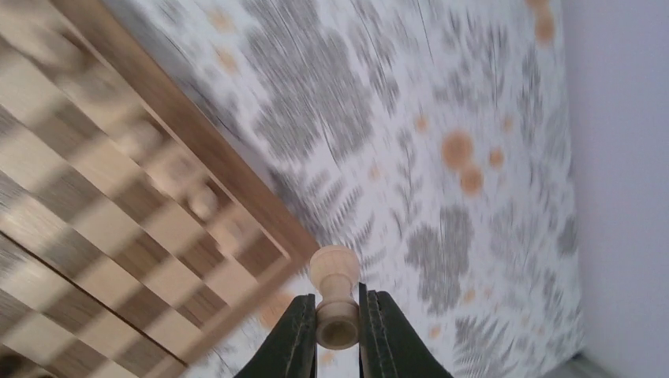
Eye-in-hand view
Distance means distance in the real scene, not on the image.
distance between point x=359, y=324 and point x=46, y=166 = 235 millimeters
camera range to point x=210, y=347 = 277 millimeters
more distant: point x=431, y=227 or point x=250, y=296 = point x=431, y=227
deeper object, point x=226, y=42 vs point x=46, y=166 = point x=226, y=42
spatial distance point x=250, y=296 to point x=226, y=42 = 201 millimeters
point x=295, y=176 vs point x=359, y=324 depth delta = 210 millimeters
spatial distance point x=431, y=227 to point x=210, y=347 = 238 millimeters
